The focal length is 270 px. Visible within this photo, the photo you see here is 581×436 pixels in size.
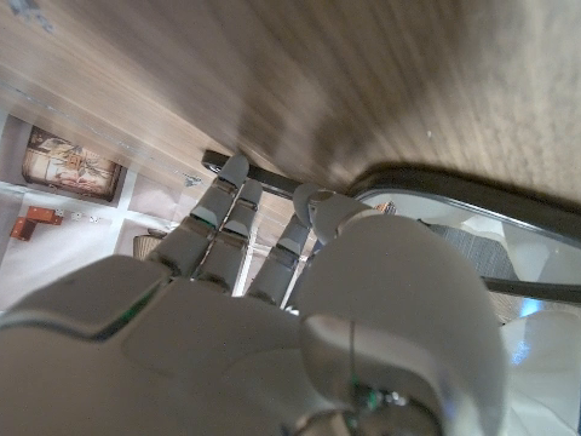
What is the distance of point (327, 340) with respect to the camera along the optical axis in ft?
0.17

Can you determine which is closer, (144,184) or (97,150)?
(97,150)

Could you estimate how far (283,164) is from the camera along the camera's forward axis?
0.17 meters

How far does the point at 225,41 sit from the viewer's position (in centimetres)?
8.2

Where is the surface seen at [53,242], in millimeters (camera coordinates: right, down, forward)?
(-431, 43, 486)

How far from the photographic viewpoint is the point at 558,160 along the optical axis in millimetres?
76

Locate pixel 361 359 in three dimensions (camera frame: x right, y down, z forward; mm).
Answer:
(14, 25, 51)

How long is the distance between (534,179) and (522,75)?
0.05 metres

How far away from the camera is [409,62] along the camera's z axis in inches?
2.54

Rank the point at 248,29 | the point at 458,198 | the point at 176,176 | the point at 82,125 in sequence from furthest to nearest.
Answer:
the point at 176,176 > the point at 82,125 > the point at 458,198 > the point at 248,29

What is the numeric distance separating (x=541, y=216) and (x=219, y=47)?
4.58 inches

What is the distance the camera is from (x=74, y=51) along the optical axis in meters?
0.13

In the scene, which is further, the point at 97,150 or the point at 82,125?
the point at 97,150

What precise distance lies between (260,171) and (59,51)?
114 millimetres

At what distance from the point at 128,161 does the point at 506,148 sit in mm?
487

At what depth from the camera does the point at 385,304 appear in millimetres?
54

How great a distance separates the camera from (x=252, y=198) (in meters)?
0.15

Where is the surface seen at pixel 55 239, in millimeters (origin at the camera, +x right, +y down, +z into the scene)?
(-428, 36, 486)

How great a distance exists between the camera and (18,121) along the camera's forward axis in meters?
0.44

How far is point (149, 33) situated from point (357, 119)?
76 mm

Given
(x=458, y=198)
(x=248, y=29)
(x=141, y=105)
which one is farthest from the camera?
(x=141, y=105)

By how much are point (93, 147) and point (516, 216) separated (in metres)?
0.54

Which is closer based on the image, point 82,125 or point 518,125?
point 518,125
